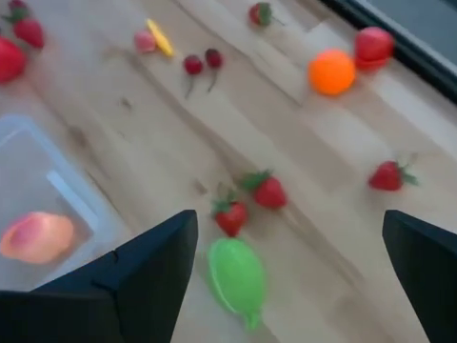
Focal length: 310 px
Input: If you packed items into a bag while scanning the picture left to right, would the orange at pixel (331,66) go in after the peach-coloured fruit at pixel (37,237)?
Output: yes
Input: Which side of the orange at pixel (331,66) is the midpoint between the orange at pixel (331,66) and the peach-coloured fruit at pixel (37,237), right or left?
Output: left
